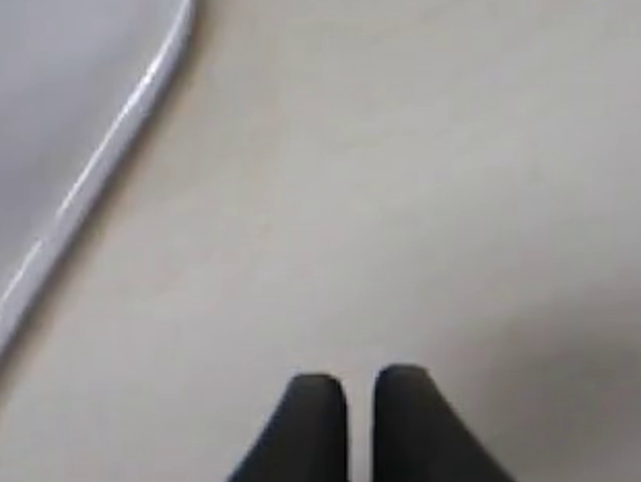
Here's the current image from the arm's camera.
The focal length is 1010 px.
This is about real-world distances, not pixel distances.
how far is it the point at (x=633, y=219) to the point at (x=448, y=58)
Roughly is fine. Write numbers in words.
Forty-three millimetres
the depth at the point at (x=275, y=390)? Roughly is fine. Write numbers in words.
One hundred eighty-nine millimetres
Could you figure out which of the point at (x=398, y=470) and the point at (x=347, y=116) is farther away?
The point at (x=347, y=116)
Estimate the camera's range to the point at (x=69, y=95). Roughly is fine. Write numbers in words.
One hundred ninety-eight millimetres
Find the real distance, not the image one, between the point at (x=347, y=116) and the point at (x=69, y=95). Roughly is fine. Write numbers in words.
Fifty-six millimetres
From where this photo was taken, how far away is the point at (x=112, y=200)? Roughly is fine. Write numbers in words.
One hundred ninety-six millimetres
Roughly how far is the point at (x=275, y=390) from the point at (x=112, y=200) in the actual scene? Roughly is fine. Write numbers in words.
Forty-eight millimetres
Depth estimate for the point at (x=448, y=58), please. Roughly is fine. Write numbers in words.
One hundred eighty-four millimetres
